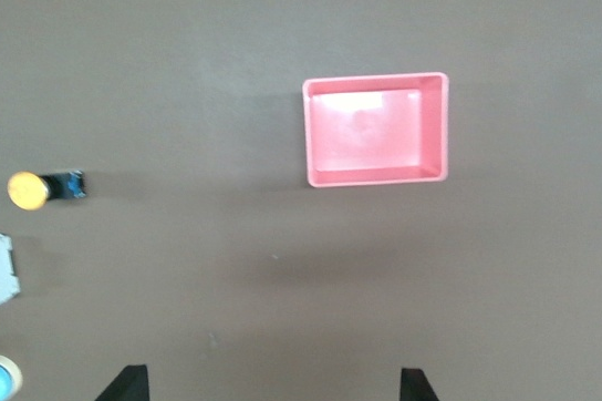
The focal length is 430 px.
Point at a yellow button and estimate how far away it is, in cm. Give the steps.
Location: (30, 193)
Edge pixels: (12, 175), (42, 205)
Span in pixels = sqrt((42 - 12)^2 + (205 - 175)^2) = 42 px
Actual span: about 4.3 cm
Distance = focal length * actual span / span in pixels = 430 * 4.3 / 42 = 44.0 cm
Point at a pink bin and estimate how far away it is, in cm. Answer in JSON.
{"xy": [376, 127], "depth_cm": 50.4}
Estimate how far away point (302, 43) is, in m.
0.485
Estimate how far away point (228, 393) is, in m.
0.573
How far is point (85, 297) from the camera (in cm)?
54.5
